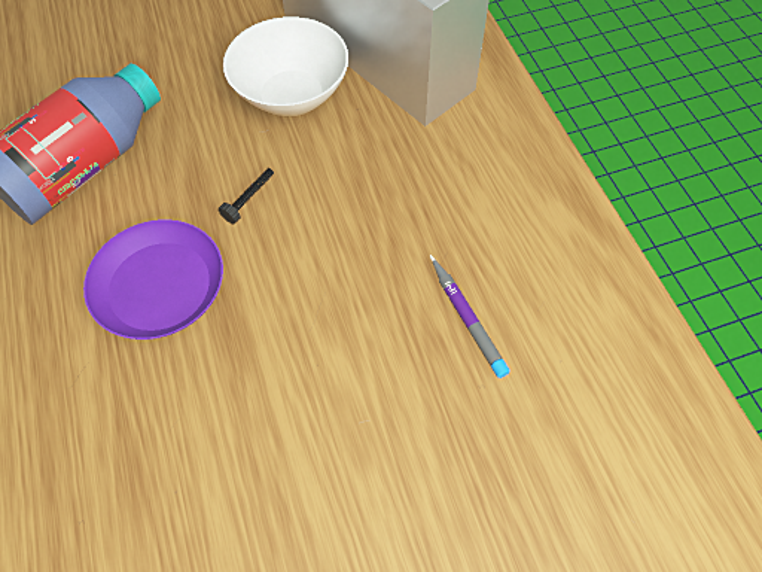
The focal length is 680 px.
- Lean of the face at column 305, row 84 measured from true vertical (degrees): 90
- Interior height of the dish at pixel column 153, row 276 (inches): 0.4
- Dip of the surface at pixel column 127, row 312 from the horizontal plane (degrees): 0
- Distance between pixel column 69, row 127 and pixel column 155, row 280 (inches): 4.2
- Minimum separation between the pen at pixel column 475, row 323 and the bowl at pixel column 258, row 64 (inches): 5.1
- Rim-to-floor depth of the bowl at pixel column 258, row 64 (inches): 1.2
